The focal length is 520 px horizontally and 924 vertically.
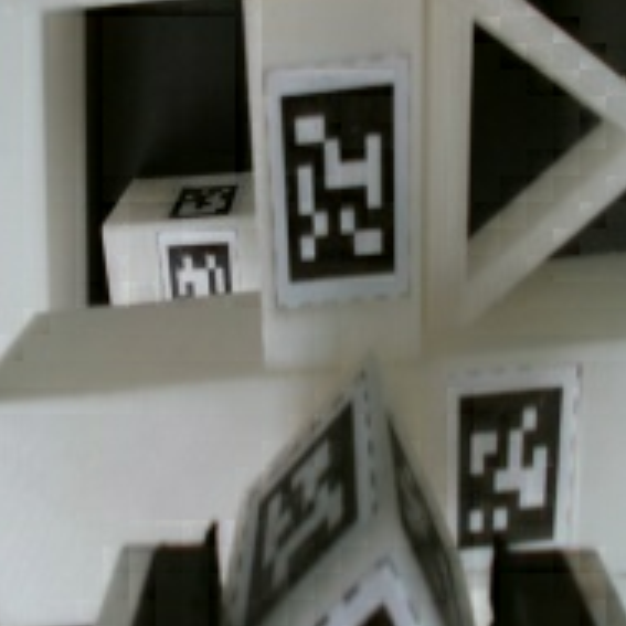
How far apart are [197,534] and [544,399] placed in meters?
0.07

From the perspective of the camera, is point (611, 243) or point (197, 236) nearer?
point (197, 236)

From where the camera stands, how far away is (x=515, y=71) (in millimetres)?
183

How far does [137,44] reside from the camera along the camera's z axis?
181 mm

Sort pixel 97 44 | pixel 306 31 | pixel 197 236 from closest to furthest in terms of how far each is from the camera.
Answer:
1. pixel 306 31
2. pixel 197 236
3. pixel 97 44

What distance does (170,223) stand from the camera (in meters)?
0.16

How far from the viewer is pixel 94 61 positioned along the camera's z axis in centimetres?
18.2

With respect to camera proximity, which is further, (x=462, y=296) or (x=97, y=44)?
(x=97, y=44)

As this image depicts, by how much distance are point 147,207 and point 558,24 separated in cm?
14.3

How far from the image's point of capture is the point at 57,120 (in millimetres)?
164

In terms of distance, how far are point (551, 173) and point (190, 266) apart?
0.338ft

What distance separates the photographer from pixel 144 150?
0.616 ft

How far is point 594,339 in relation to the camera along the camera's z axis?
0.322 ft

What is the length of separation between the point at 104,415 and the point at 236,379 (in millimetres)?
26

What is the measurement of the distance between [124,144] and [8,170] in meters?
0.04

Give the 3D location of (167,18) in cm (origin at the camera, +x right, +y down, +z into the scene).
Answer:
(-5.0, -5.7, 18.0)

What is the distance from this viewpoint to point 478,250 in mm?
108

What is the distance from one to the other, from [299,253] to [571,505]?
0.06 metres

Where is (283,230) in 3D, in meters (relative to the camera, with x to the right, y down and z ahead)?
(-0.005, -0.008, 0.094)

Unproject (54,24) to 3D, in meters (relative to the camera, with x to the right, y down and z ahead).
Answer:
(-0.078, -0.049, 0.158)

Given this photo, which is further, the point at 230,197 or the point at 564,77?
the point at 230,197

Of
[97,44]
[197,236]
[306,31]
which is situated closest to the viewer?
[306,31]

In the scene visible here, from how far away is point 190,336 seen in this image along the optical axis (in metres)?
0.11
